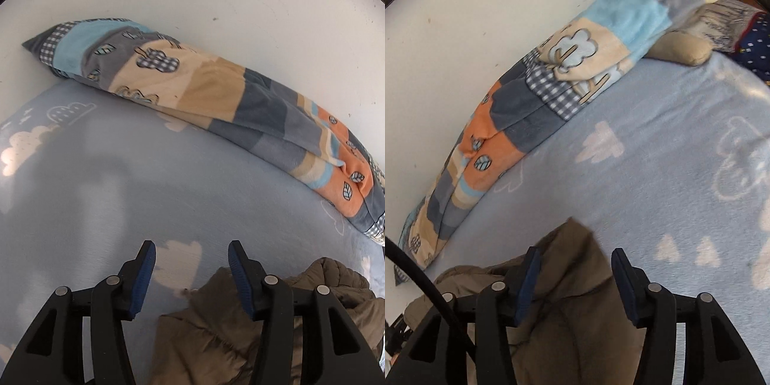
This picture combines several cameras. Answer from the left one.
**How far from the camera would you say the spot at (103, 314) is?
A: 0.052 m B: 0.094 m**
A

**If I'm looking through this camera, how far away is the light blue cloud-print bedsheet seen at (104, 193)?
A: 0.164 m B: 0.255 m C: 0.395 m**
B

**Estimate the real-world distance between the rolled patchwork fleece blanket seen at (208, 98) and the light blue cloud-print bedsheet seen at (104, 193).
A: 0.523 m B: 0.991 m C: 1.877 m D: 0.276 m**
D

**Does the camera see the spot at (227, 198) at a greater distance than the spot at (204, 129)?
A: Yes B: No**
B

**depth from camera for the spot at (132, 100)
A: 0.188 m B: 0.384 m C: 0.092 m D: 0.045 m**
B

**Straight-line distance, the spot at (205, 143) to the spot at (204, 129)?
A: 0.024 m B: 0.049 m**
B

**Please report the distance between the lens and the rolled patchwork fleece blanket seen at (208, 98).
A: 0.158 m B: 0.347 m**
B

